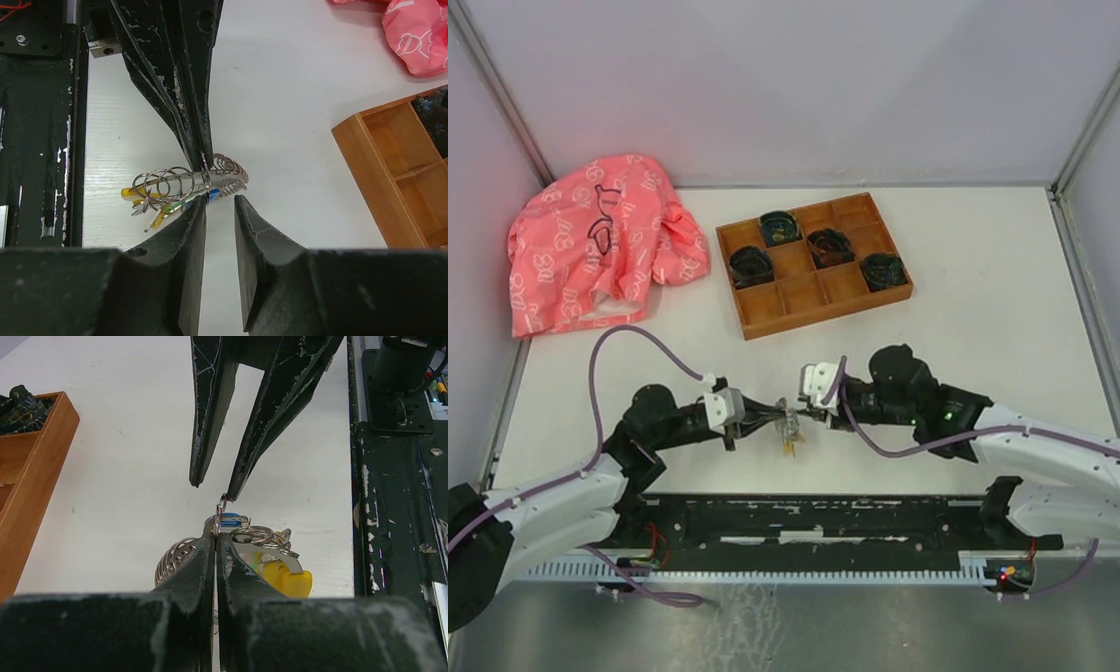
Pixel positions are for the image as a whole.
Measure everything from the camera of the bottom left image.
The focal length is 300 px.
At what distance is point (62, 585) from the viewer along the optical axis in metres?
0.286

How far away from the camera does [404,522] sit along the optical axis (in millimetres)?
284

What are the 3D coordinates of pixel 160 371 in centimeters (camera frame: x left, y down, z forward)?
(11.1, -23.1, 51.3)

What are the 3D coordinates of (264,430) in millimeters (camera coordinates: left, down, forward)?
(-17, -32, 128)

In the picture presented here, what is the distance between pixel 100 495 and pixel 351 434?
316 mm

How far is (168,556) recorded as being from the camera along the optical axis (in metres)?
0.174

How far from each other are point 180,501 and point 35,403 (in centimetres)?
24.9

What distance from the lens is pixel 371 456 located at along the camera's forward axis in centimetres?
34.0

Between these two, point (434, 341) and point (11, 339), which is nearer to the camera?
point (434, 341)

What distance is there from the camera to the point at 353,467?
336 millimetres

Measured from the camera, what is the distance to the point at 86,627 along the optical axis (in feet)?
0.103

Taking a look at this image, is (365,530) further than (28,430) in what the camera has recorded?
No

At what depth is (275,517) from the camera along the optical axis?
30.7cm

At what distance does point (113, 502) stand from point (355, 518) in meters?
0.263

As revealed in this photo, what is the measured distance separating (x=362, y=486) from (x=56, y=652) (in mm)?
332

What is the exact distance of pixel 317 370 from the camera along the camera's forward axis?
142 mm

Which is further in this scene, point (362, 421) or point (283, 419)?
point (362, 421)
